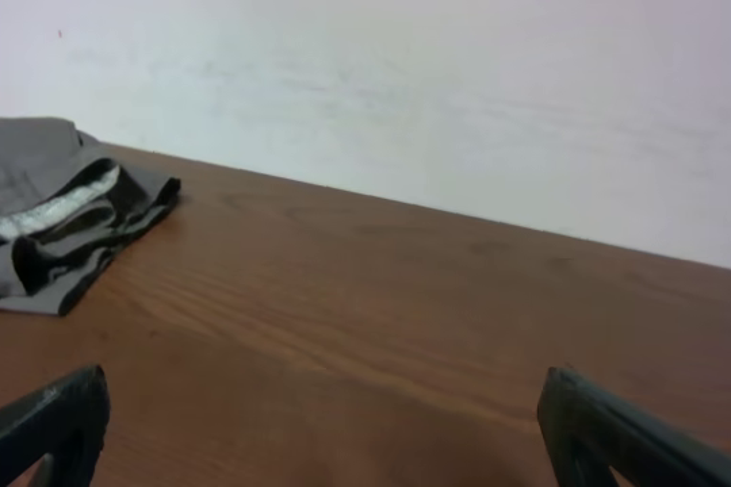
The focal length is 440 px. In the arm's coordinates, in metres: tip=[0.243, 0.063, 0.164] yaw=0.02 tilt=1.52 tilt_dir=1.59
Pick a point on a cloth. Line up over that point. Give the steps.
Cloth: at (20, 207)
Where the gripper would land: below the image
Error right in the image: about -0.294 m
Error up in the image: about 0.323 m
Image right, in the arm's axes = (cos(yaw), sin(yaw)) = (cos(0.02), sin(0.02)) = (1.000, 0.020)
Image up, in the arm's axes = (-sin(yaw), cos(yaw)) = (-0.020, 1.000)
Move = error right * image right + error up * image up = -0.294 * (1.000, 0.020) + 0.323 * (-0.020, 1.000) = (-0.300, 0.317) m
Goal = tip + move = (0.243, 0.063) + (-0.300, 0.317) = (-0.057, 0.380) m
Length of the move = sqrt((-0.300)^2 + 0.317^2) = 0.436 m
Lined up before moving (within 0.02 m)? 0.436 >= 0.02, so no
